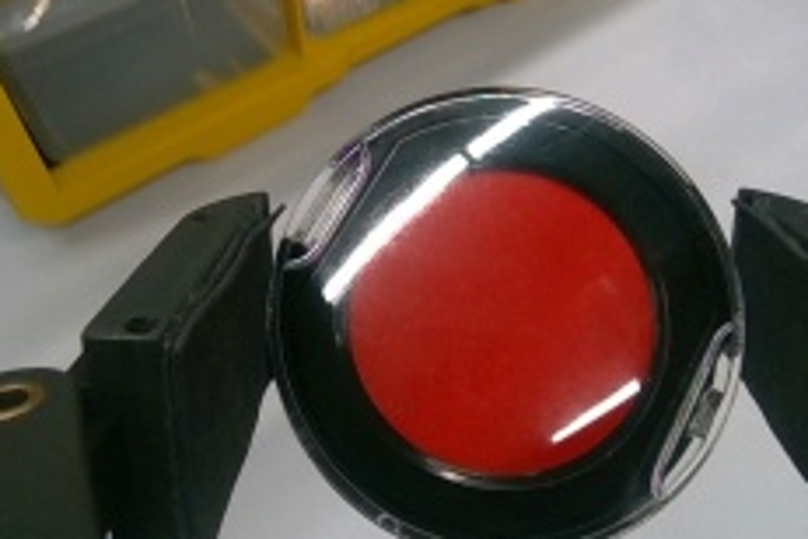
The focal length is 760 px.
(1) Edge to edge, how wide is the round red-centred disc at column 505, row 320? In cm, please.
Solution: Just about 3.4 centimetres.
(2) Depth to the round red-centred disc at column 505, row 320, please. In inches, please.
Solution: It's 3.3 inches away.
